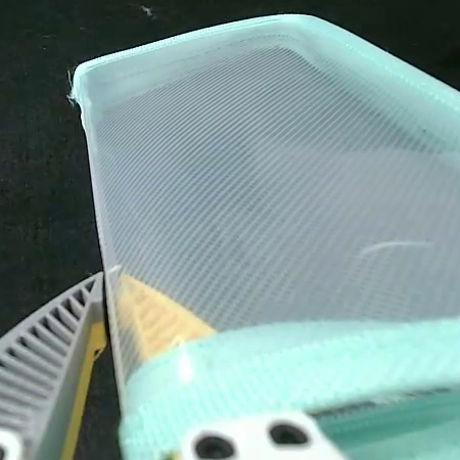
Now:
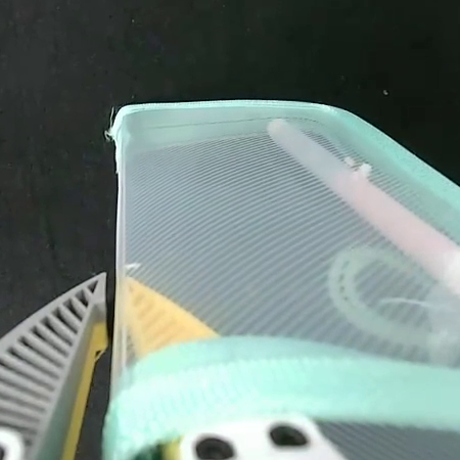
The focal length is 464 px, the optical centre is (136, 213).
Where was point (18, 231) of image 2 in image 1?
[14, 285]
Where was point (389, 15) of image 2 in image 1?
[389, 39]
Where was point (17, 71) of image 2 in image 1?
[20, 119]
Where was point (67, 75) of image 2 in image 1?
[69, 119]
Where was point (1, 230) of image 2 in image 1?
out of view
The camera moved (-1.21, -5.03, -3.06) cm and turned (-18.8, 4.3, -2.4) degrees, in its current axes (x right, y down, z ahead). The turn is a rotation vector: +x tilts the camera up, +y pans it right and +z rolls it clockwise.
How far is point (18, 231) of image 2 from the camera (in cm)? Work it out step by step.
Same point in image 1: (14, 285)
Lens distortion: small
Without the rotation = (14, 285) rotated by (18.8, -4.3, 2.4) degrees = (-25, 125)
Disparity in y = 125 − 231 = -106 px
Pixels from centre = 125 − 213 = -88 px
Depth = (focal length × move down − pixels from centre × move ahead) ÷ disparity = (464 × (-5.03) − (-88) × (-3.06)) ÷ (-106) = (-2333.92 − 269.28) ÷ (-106) = -2603.2 ÷ (-106) = 24.6 cm
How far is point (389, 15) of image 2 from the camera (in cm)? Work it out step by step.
Same point in image 1: (389, 39)
Lens distortion: small
Without the rotation = (389, 39) rotated by (18.8, -4.3, 2.4) degrees = (401, -141)
Disparity in y = -141 − 15 = -156 px
Pixels from centre = -141 − 213 = -354 px
Depth = (focal length × move down − pixels from centre × move ahead) ÷ disparity = (464 × (-5.03) − (-354) × (-3.06)) ÷ (-156) = (-2333.92 − 1083.24) ÷ (-156) = -3417.16 ÷ (-156) = 21.9 cm
